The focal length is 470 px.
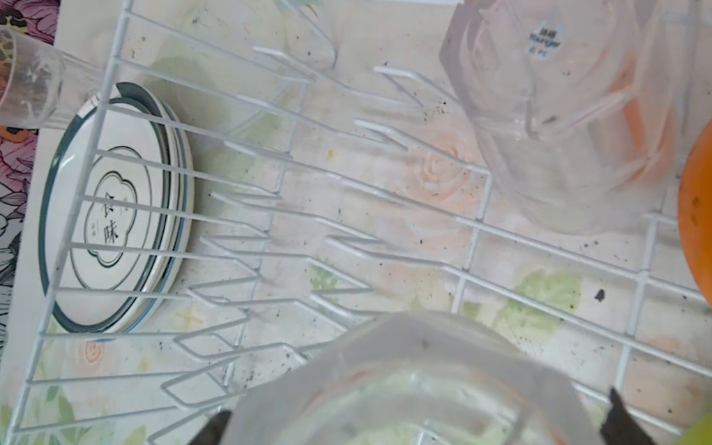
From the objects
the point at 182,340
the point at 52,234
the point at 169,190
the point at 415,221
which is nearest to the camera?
the point at 415,221

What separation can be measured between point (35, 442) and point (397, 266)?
443mm

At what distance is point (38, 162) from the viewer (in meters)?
0.60

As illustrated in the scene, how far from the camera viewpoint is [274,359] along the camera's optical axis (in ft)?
1.14

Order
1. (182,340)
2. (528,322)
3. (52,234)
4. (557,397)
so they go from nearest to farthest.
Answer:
(557,397), (528,322), (182,340), (52,234)

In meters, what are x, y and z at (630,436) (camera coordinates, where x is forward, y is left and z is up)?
(0.070, -0.042, -0.030)

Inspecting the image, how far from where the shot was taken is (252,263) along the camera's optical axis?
368 millimetres

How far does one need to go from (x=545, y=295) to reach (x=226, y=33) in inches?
13.15

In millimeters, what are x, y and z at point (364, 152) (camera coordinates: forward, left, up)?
(313, -7, 44)

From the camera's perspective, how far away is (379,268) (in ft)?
0.98

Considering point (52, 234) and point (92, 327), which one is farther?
point (52, 234)

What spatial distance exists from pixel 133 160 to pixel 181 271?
14.1 cm

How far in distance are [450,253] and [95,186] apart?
0.34 m

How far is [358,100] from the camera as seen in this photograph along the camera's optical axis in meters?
0.32

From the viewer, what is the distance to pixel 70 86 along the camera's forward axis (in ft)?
1.55

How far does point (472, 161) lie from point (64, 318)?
36.5cm

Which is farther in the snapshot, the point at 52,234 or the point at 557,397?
the point at 52,234

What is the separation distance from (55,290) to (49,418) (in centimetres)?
29.1

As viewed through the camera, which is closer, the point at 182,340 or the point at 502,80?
the point at 502,80

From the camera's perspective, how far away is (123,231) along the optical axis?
0.42 meters

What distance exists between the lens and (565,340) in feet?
0.75

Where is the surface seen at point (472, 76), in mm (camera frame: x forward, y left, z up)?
(146, -39, 45)

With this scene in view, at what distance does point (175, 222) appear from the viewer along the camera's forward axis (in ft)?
1.25
